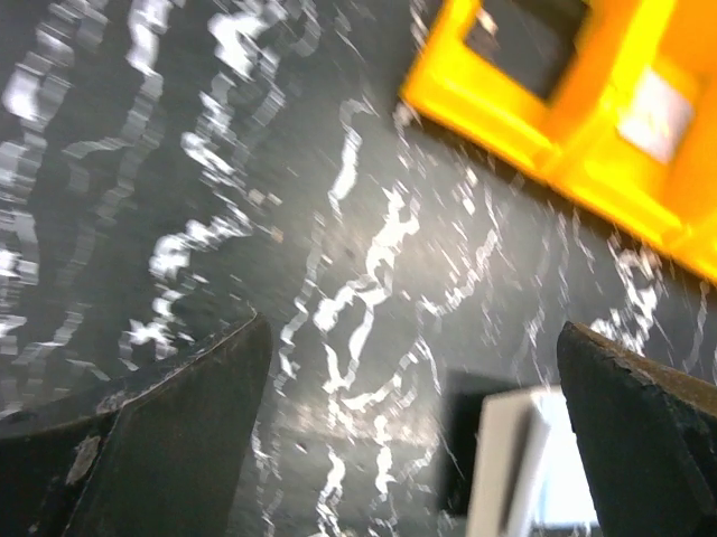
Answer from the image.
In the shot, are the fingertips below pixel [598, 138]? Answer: yes
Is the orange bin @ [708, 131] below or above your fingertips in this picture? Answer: above
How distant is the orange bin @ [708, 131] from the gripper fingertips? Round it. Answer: 36 cm
